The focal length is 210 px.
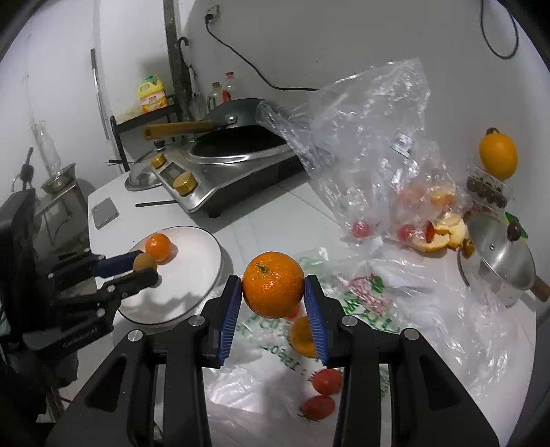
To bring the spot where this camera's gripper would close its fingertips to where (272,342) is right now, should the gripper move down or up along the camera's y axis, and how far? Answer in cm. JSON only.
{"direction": "down", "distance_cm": 8.9}

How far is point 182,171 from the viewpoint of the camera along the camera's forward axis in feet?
1.314

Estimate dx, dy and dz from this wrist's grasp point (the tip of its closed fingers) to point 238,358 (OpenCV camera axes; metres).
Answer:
(-0.036, 0.103, 0.059)

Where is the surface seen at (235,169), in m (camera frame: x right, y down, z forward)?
(-0.063, -0.096, 0.354)

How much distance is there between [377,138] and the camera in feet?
0.824

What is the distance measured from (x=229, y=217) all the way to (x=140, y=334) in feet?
1.078

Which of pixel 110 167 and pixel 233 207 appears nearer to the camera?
pixel 233 207

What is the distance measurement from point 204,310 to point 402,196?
285 mm

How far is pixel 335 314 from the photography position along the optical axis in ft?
0.272

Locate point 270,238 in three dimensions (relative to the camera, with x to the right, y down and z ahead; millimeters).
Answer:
(-3, 20, 333)

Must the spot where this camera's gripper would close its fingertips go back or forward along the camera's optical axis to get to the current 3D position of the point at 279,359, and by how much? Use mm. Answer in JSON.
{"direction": "forward", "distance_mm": 57}

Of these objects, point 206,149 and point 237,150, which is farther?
point 206,149

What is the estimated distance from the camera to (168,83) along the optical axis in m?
0.896

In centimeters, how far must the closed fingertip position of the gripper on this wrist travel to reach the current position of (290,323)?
11.7

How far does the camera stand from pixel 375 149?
0.259 metres

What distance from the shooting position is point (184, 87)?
87.4 cm

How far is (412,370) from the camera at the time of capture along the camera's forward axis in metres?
0.045

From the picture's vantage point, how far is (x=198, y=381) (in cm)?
4.9

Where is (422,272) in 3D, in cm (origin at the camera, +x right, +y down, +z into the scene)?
(15.9, 5.0, 17.8)

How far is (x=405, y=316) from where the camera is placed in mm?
170

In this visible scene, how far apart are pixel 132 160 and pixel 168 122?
319mm

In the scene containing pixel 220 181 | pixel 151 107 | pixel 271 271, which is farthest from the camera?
pixel 151 107

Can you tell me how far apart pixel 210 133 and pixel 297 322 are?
1.536 feet

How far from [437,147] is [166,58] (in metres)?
1.314

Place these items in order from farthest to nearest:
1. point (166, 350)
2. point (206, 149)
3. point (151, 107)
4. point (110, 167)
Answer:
point (110, 167)
point (151, 107)
point (206, 149)
point (166, 350)

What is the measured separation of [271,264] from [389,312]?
0.162 meters

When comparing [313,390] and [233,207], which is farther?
[233,207]
